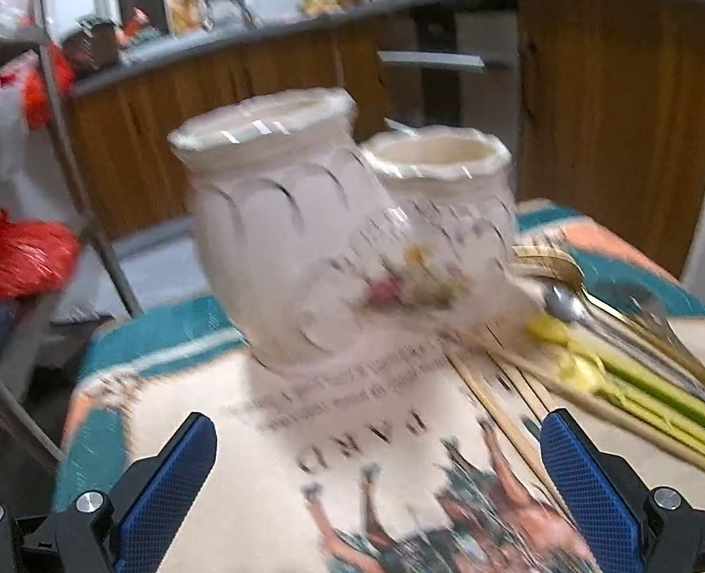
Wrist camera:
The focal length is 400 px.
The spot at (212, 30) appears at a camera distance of 62 inches.
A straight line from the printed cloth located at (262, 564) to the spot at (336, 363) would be 4 inches long.
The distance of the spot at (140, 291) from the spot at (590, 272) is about 57 inches.
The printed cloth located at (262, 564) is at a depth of 5 inches.
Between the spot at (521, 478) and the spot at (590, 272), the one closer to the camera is the spot at (521, 478).
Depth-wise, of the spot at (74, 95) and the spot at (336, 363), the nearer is the spot at (336, 363).
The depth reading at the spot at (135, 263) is 60 inches.
